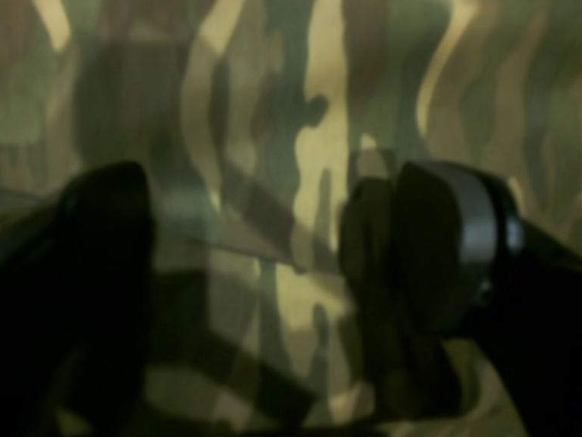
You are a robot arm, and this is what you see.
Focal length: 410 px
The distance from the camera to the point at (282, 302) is 11 cm.
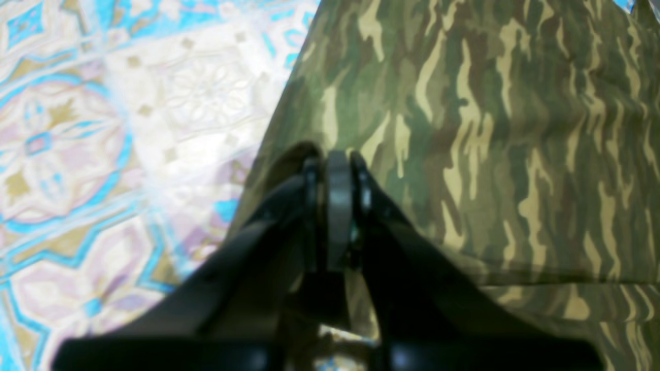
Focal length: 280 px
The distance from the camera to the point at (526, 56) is 26 cm.
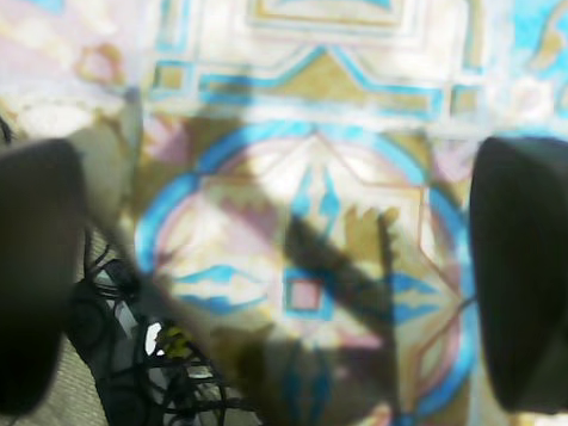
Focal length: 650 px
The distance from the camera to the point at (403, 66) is 17 cm.
